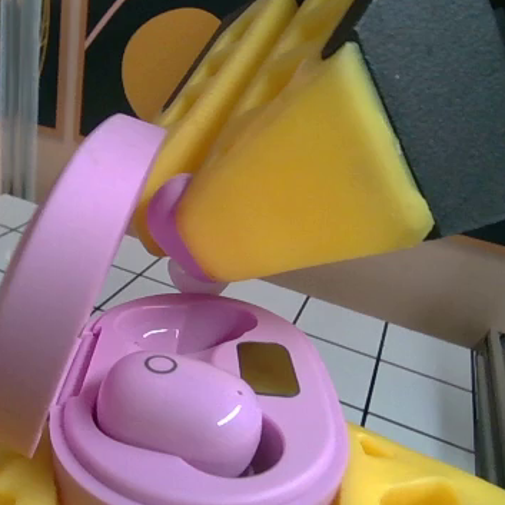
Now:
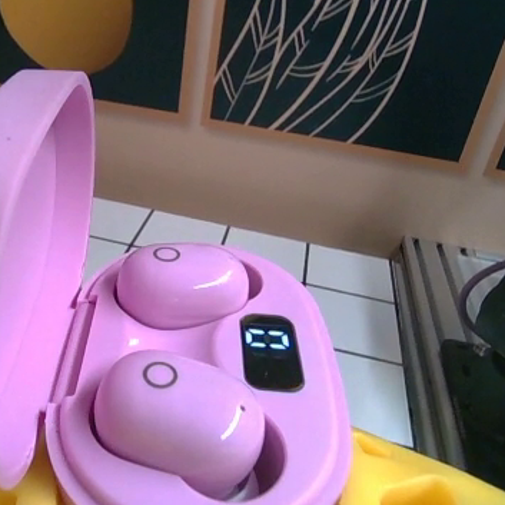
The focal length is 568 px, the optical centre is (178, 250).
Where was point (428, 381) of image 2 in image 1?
[499, 473]
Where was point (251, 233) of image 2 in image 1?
[330, 306]
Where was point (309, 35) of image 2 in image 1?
hidden
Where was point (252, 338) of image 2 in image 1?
moved
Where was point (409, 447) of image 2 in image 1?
out of view
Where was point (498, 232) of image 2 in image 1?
out of view
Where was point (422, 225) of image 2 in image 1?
out of view
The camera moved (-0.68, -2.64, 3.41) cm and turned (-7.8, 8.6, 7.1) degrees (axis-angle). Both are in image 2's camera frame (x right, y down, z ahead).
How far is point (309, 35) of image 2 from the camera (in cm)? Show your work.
Match in image 1: hidden, so can't triangulate
Depth ≈ 64.7 cm
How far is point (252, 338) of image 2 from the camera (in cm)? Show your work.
Match in image 1: it moved, so can't triangulate
Depth ≈ 8.3 cm
